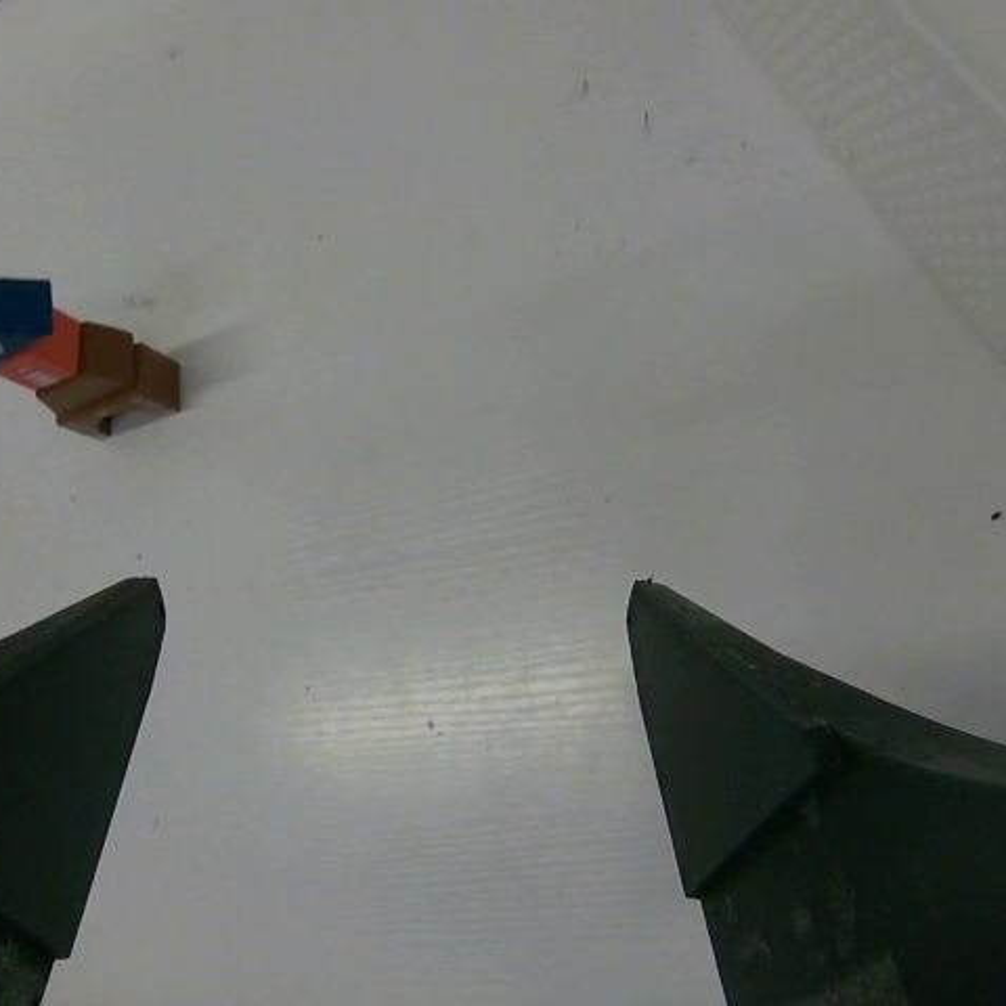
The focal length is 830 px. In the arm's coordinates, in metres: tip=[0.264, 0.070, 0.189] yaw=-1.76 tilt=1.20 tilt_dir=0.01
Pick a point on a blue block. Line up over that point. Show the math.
Blue block: pixel (1, 319)
Where the gripper would land: (634, 670)
Error right in the image ≈ -0.240 m
Error up in the image ≈ 0.149 m
Image right, in the arm's axes = (cos(yaw), sin(yaw)) = (cos(-1.76), sin(-1.76)) = (-0.188, -0.982)
Image up, in the arm's axes = (-sin(yaw), cos(yaw)) = (0.982, -0.188)
Move = error right * image right + error up * image up = -0.240 * (-0.188, -0.982) + 0.149 * (0.982, -0.188) = (0.191, 0.208) m
New position = tip + move = (0.264, 0.070) + (0.191, 0.208) = (0.455, 0.278) m
Length of the move = sqrt(0.191^2 + 0.208^2) = 0.282 m
Lined up already (within 0.02 m)? 0.282 >= 0.02, so no
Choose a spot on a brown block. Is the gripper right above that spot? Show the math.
Brown block: pixel (103, 376)
Where the gripper would land: (634, 670)
Error right in the image ≈ -0.231 m
Error up in the image ≈ 0.141 m
Image right, in the arm's axes = (cos(yaw), sin(yaw)) = (cos(-1.76), sin(-1.76)) = (-0.188, -0.982)
Image up, in the arm's axes = (-sin(yaw), cos(yaw)) = (0.982, -0.188)
Move = error right * image right + error up * image up = -0.231 * (-0.188, -0.982) + 0.141 * (0.982, -0.188) = (0.182, 0.200) m
New position = tip + move = (0.264, 0.070) + (0.182, 0.200) = (0.446, 0.270) m
Length of the move = sqrt(0.182^2 + 0.200^2) = 0.270 m
Lined up (within 0.02 m)? 0.270 >= 0.02, so no
